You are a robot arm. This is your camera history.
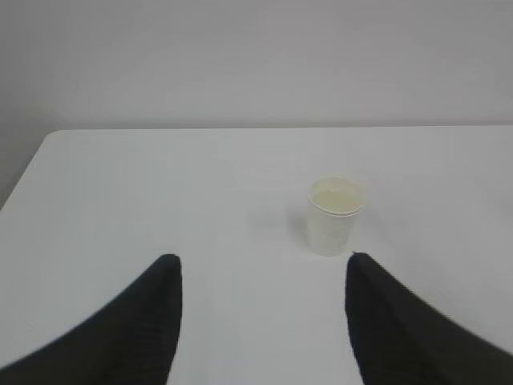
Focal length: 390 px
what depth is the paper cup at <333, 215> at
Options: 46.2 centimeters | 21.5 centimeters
46.2 centimeters

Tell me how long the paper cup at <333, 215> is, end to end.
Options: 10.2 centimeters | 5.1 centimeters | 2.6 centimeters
10.2 centimeters

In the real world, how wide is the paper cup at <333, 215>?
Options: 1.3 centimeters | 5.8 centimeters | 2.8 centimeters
5.8 centimeters

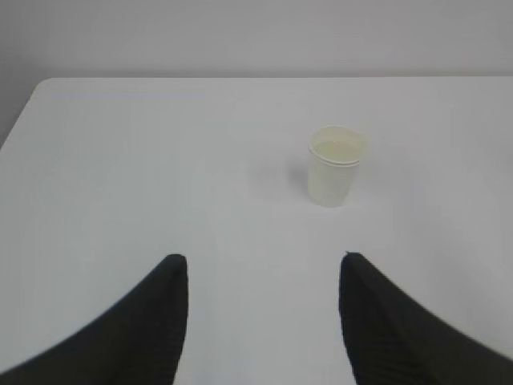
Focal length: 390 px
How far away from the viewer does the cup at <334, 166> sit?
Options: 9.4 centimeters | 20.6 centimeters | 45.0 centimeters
45.0 centimeters

